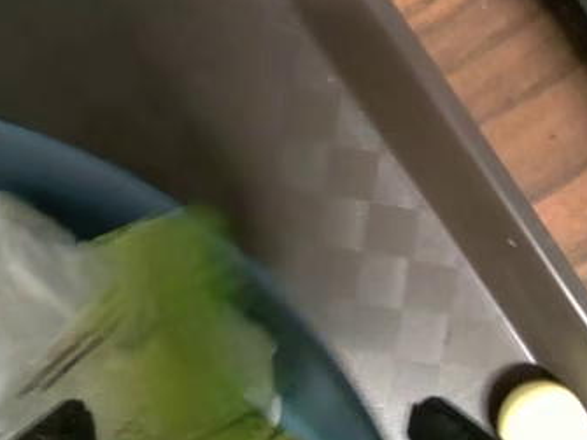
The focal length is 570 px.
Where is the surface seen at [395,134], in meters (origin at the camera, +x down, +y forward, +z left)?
(-0.021, 0.142, -0.024)

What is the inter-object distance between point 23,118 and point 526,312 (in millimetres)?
132

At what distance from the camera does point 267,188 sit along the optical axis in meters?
0.14

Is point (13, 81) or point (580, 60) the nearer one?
point (13, 81)

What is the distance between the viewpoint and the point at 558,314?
0.14m

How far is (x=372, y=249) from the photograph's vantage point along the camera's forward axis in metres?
0.14

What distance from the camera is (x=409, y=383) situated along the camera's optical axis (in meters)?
0.14

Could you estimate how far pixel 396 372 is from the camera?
14.4 cm

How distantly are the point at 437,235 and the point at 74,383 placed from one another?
3.62 inches

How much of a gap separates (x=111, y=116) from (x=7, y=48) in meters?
0.03

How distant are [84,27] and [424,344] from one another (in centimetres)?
11.4

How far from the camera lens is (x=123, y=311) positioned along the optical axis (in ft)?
0.33

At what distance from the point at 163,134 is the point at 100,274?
0.05 meters

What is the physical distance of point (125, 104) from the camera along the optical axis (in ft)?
0.44

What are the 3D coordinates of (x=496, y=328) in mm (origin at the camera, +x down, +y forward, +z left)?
(27, 147, -51)

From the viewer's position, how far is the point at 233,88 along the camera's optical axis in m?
0.14

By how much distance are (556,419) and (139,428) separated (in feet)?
0.34

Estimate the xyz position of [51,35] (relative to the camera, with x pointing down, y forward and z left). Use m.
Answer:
(-0.044, 0.133, 0.058)

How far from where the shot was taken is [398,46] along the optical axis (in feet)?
0.43
